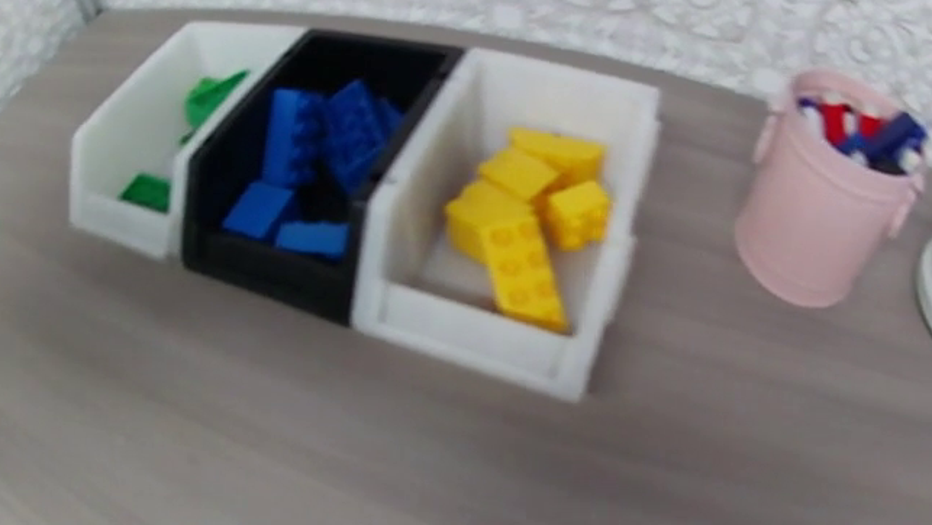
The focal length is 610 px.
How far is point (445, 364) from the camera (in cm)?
32.5
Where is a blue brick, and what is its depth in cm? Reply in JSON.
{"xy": [265, 206], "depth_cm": 35.4}
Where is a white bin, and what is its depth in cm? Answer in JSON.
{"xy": [486, 99], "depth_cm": 36.9}
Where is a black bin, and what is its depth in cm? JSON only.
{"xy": [406, 74], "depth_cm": 37.8}
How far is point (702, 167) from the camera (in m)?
0.399
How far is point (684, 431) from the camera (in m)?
0.293
